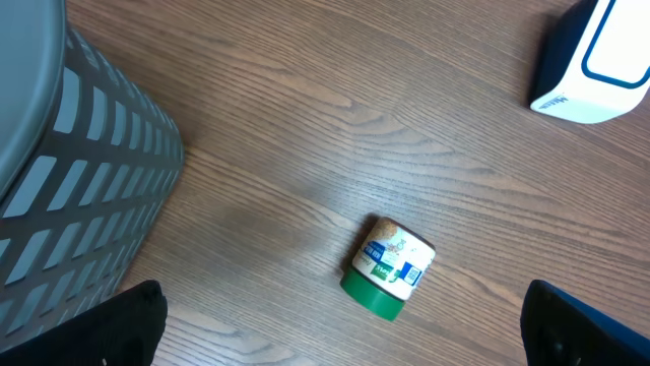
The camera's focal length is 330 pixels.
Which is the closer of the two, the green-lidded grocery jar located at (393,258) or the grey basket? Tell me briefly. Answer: Going with the grey basket.
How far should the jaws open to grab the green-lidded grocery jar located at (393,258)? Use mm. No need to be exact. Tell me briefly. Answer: 63 mm wide.
